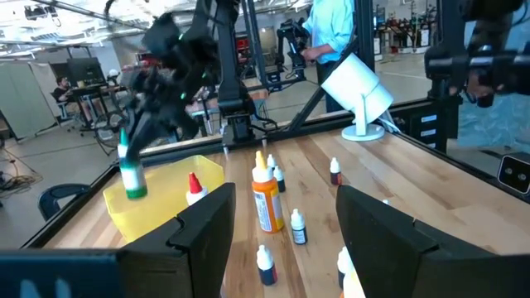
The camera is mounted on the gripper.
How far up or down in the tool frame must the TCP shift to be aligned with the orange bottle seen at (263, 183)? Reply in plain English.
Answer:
In the gripper frame, the vertical correction needed to align with the orange bottle seen at (263, 183) is 10.9 cm down.
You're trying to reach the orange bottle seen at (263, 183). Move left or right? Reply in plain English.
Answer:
To reach the orange bottle seen at (263, 183), the hand has to go left.
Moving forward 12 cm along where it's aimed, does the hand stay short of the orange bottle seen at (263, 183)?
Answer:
yes
